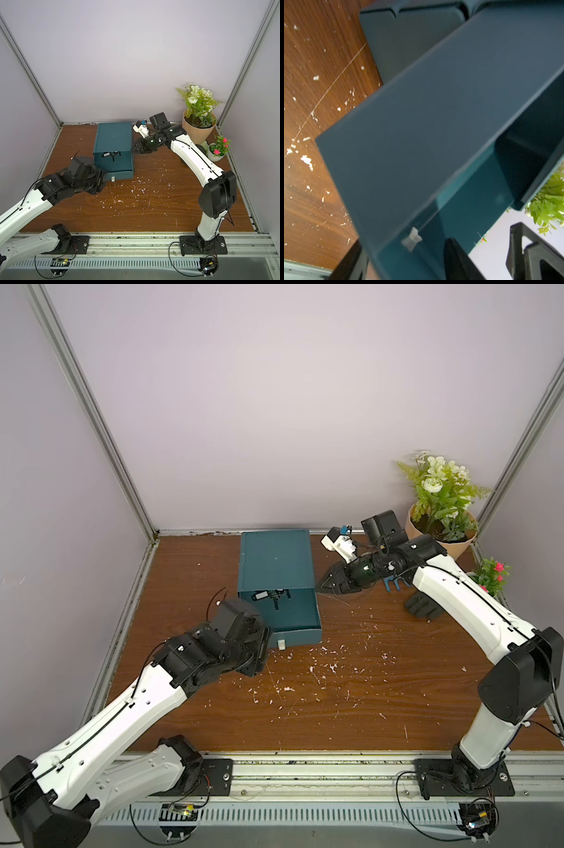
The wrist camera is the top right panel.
1. how far is it the plant at (557, 196) to pixel (364, 84)
about 580 mm
2. If I'm looking through this camera, how far away is the plant at (557, 196)?
about 490 mm
3. What's the distance to pixel (376, 30) from the camera position?
about 179 mm
4. Compare pixel (447, 16) with pixel (288, 164): which one is closer to the camera?
pixel (447, 16)
